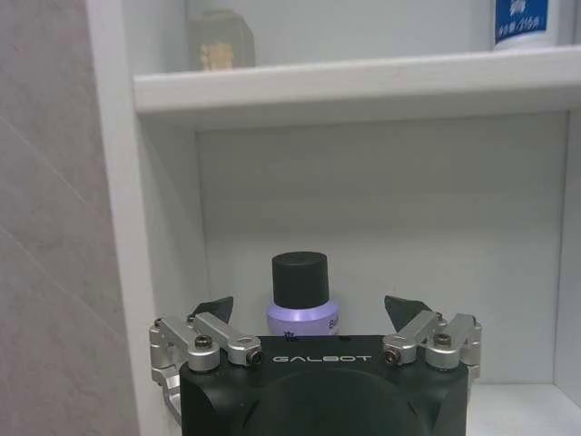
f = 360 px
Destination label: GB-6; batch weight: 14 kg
### depth of the small bottle near [300, 304]
8 in

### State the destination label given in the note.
GB-6

### How far off is pixel [341, 25] from whoever took this picture?
10 in

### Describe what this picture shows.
A black robot gripper with silver jaws faces a white shelf unit holding a purple container with a black cap, with two more containers partly visible on the shelf above.

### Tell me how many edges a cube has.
12 edges

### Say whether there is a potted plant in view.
No, there isn't.

